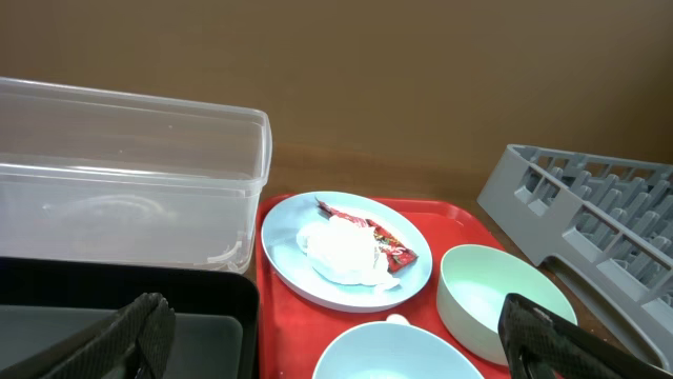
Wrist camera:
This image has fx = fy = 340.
Tell me which way, left or right, the TCP should go for the plate at column 284, row 238.
=> left
How far is the plate at column 284, row 238 in front of your fingers, counting only the direction they point? [cm] Just the number.
=> 23.9
